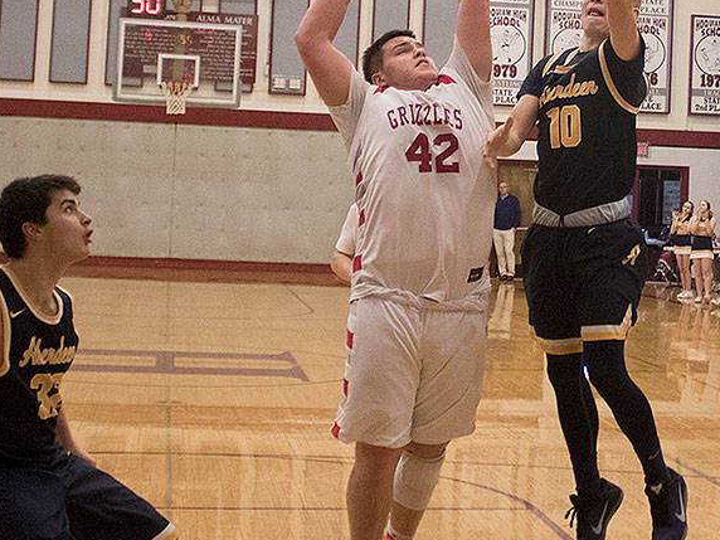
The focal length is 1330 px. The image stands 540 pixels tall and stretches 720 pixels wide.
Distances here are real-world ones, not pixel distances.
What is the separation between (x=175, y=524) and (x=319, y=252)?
17032mm

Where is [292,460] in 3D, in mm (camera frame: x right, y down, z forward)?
(-353, 1015, 7225)

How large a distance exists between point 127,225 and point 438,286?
19043 millimetres

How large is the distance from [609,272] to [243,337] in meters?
9.22

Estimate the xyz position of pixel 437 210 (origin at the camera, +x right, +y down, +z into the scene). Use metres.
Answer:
(0.23, -0.17, 3.91)

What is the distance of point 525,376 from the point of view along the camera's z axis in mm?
10711

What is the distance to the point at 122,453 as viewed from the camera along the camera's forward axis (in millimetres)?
7225

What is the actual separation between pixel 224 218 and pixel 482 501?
54.7 feet

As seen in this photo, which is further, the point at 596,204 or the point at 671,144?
the point at 671,144

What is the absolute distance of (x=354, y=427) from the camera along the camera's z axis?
387 centimetres

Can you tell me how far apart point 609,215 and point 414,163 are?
0.69 meters

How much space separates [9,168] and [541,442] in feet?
52.2

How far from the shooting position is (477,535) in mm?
5725

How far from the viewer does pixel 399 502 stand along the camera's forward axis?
4195 mm

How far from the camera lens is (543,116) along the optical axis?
4.26 metres

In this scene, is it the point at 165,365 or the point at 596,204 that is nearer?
the point at 596,204

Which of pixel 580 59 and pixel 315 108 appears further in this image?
pixel 315 108

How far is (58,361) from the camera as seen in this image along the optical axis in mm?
3318

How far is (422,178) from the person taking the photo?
12.9 ft

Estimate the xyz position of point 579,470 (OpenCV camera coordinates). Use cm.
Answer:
(72, 65, 430)

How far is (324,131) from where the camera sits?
884 inches

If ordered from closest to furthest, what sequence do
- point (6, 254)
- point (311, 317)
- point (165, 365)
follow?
point (6, 254) → point (165, 365) → point (311, 317)

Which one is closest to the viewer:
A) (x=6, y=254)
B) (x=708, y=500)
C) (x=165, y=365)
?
(x=6, y=254)
